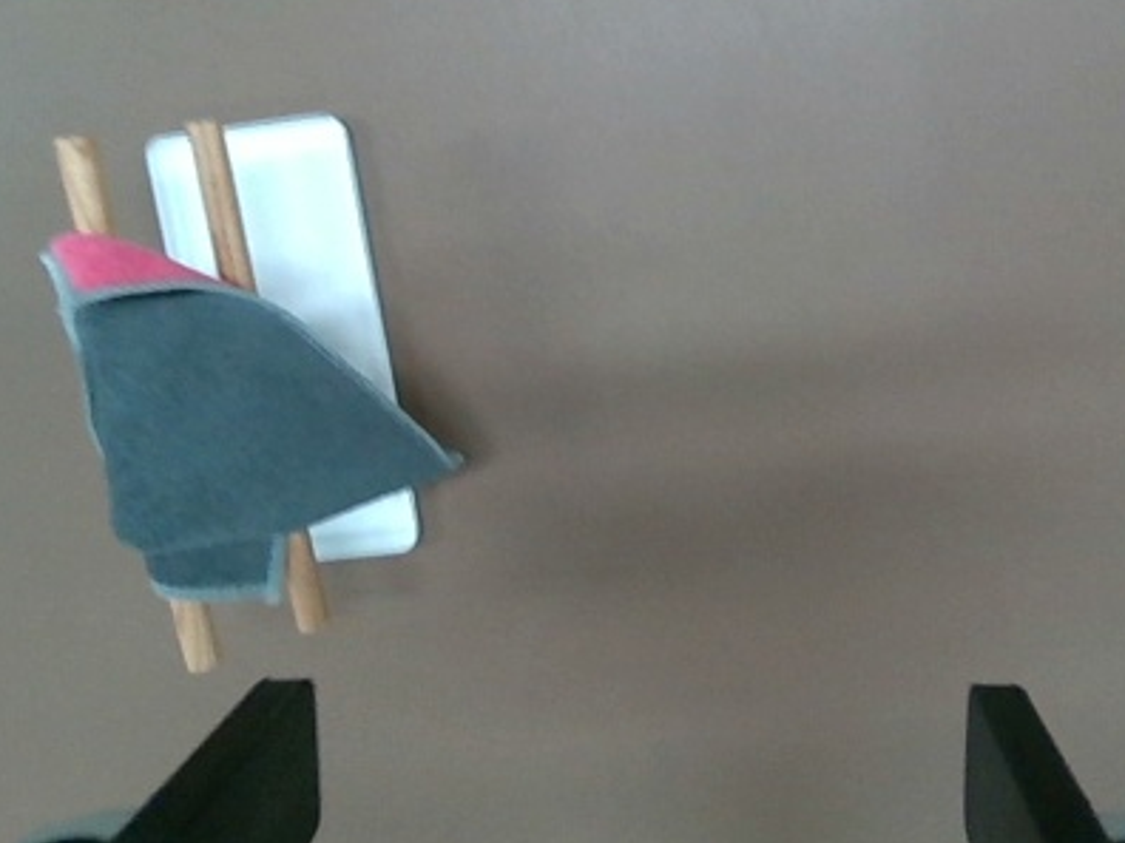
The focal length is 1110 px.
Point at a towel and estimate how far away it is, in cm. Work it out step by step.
Position in the image: (240, 432)
Edges: (111, 520), (289, 313)
Span in pixels = sqrt((289 - 111)^2 + (520 - 313)^2) = 273 px
True span: about 11.3 cm
Distance = focal length * true span / span in pixels = 1110 * 11.3 / 273 = 45.9 cm
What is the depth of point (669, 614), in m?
0.620
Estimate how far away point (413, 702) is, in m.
0.634
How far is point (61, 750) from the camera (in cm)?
64.4
